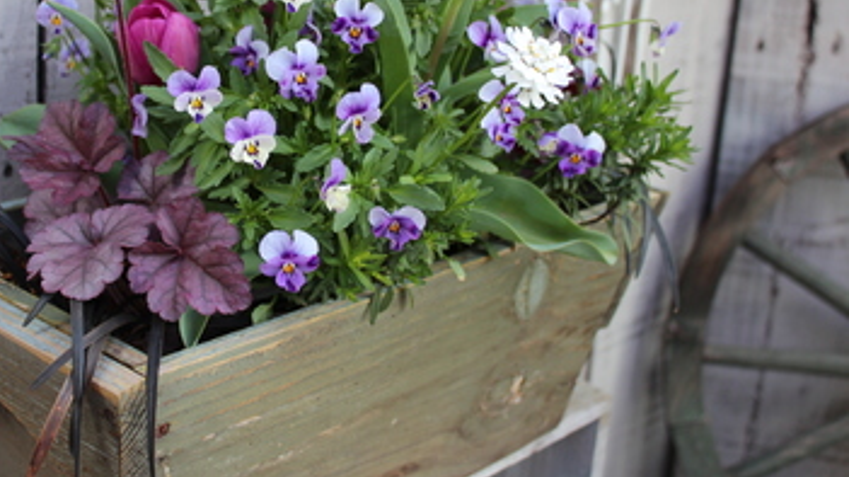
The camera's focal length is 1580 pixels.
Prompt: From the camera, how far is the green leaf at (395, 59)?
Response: 940 millimeters

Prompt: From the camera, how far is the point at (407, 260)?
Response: 939 millimeters

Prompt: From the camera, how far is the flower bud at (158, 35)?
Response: 913 millimeters

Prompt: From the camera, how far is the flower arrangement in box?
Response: 971 millimeters

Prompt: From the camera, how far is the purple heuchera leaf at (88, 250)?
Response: 872 millimeters

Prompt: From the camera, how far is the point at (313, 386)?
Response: 931 millimeters

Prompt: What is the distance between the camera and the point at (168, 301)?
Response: 856 millimeters

